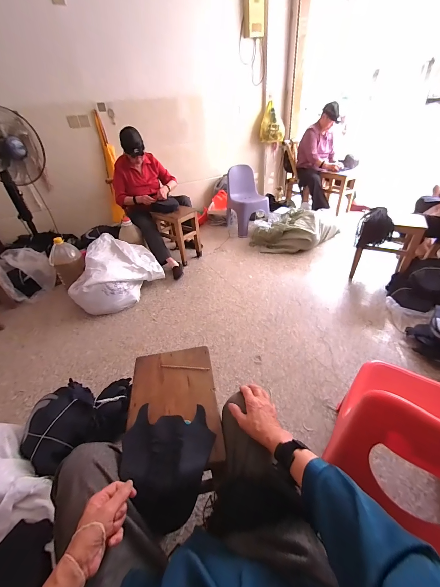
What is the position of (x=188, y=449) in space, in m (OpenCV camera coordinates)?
(-0.069, 0.347, 0.549)

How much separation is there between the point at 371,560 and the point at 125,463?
477 mm

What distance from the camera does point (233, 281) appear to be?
1764 millimetres

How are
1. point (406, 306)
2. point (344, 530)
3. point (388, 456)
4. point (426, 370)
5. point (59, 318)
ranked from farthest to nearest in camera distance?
point (59, 318) > point (406, 306) > point (426, 370) > point (388, 456) > point (344, 530)

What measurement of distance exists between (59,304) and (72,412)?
1.047 meters

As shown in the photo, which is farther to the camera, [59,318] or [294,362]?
[59,318]

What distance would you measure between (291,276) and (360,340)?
0.656 m

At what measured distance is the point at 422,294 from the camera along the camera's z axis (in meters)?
1.390

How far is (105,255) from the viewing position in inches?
65.79

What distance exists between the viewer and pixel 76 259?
66.18 inches

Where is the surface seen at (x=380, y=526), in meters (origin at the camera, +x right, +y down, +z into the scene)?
(0.178, 0.259, 0.275)

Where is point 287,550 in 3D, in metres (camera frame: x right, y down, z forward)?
(0.107, 0.410, 0.394)

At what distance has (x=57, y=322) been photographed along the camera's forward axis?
5.122ft

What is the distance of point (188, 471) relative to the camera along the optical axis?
51.4 cm

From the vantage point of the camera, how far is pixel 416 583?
0.228 meters

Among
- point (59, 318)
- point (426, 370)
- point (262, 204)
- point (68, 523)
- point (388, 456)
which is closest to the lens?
point (68, 523)

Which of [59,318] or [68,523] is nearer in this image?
[68,523]

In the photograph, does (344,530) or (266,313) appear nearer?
(344,530)

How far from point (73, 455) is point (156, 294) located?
1.272 meters

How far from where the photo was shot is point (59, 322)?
156.4 cm

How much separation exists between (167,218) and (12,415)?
1.400m

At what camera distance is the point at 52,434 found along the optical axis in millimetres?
809

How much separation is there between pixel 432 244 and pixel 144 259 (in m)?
1.912
